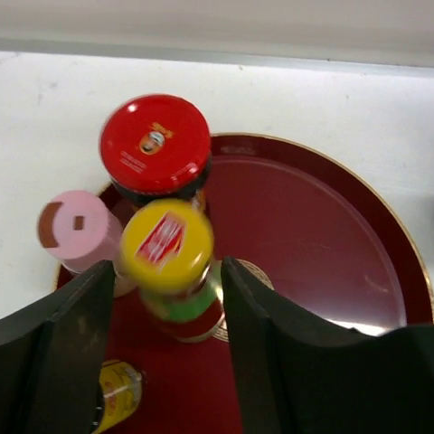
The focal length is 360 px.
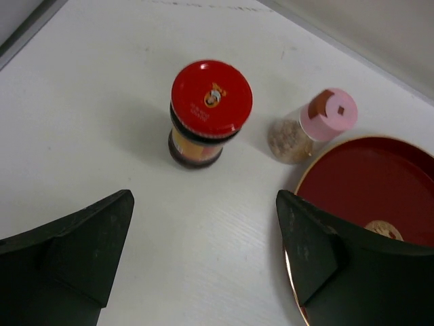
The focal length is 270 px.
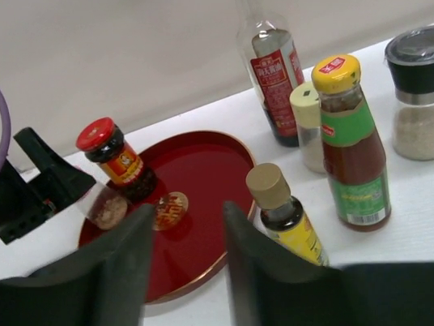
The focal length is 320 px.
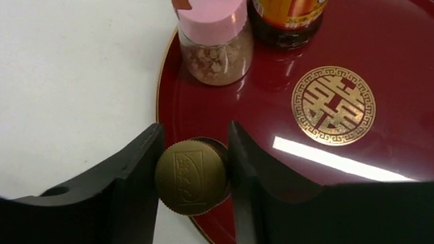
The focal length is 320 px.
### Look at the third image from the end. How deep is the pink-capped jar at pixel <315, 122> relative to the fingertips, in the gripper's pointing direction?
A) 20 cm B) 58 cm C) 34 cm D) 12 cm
D

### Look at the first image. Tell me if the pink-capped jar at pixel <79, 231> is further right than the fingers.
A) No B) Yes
A

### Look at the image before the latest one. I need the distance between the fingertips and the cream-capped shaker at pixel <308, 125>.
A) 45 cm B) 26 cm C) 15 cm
B

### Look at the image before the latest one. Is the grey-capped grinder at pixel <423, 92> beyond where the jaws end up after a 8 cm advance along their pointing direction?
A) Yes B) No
A

